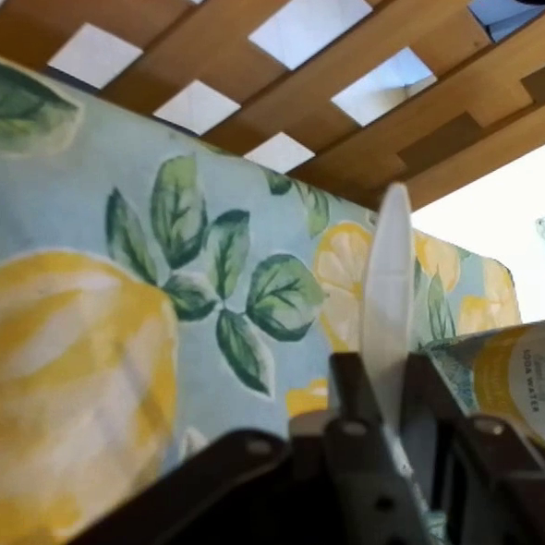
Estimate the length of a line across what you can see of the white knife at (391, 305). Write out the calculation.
Actual size ≈ 1.2 cm
Opposite edges: (363, 304), (413, 307)
Size in the image = √((413 − 363)² + (307 − 304)²) = 50 px
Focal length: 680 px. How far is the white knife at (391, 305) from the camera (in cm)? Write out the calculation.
Distance from the camera = focal length × actual size / size in the image = 680 × 1.2 / 50 = 16.3 cm
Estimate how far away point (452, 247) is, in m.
0.419
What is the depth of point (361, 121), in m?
0.319
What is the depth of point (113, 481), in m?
0.163
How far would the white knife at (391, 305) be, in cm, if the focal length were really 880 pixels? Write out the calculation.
Distance from the camera = focal length × actual size / size in the image = 880 × 1.2 / 50 = 21.1 cm
